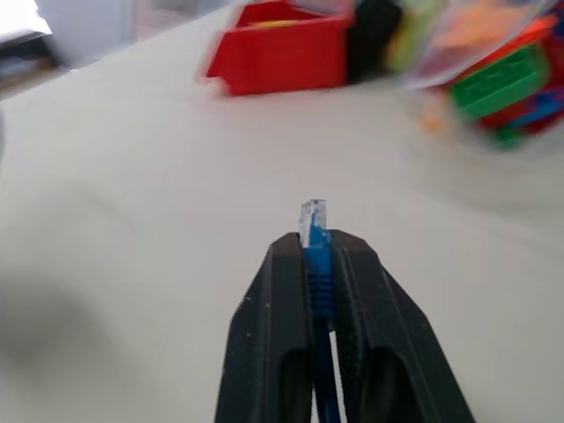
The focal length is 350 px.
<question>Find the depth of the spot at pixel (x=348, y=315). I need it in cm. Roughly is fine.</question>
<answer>Roughly 7 cm.</answer>
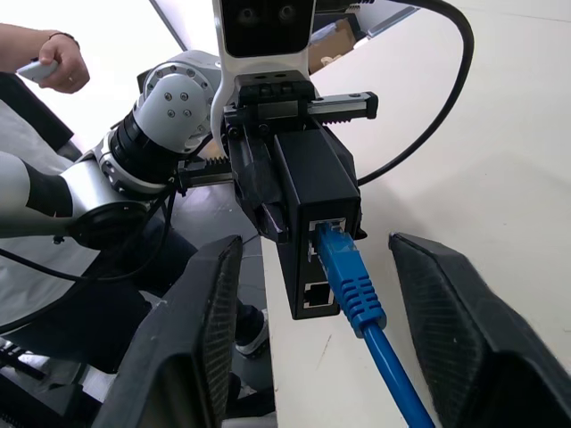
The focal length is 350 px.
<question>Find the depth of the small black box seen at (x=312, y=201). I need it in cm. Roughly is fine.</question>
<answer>Roughly 11 cm.</answer>
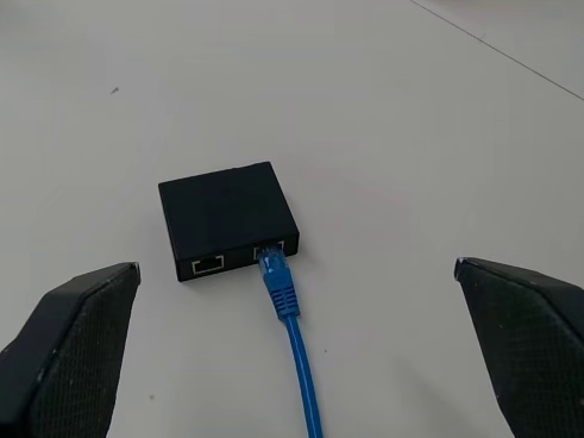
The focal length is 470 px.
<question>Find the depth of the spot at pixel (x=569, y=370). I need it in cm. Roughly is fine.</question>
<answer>Roughly 7 cm.</answer>
